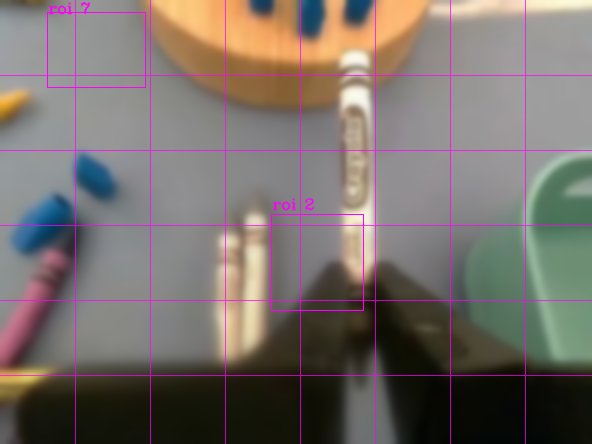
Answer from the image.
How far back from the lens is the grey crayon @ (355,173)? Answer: About 10.4 cm from the camera.
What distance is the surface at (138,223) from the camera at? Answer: I'd estimate 16.6 cm.
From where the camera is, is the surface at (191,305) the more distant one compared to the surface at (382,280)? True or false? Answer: True
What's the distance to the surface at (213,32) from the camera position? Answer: It's about 15.9 cm away.
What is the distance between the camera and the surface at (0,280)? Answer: Depth: 15.6 cm.
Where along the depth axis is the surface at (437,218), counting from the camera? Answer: The camera is 17.5 cm from the surface at (437,218).
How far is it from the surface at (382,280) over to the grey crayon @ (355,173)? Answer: Estimated: 2.8 cm.
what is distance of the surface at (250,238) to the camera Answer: Roughly 15.9 cm from the viewpoint.
